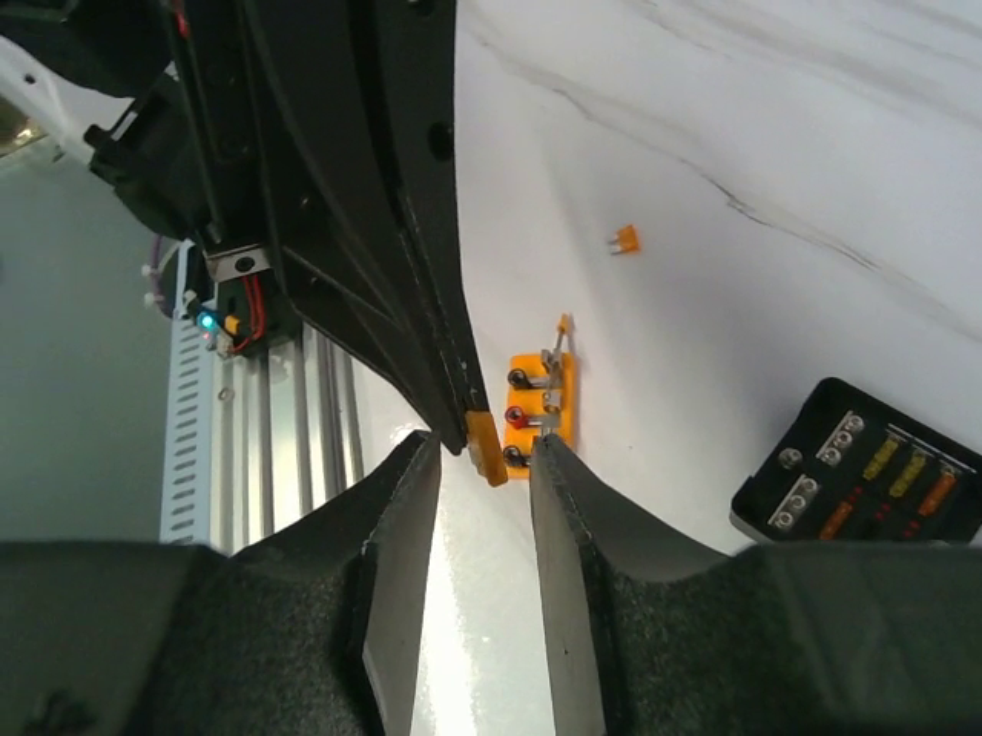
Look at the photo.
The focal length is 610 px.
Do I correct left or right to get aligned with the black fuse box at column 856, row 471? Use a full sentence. In this image, the black fuse box at column 856, row 471 sits on the gripper's right.
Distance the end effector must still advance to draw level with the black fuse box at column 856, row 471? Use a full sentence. Counting only the direction the gripper points, the black fuse box at column 856, row 471 is ahead of the jaw tips by 2.4 in.
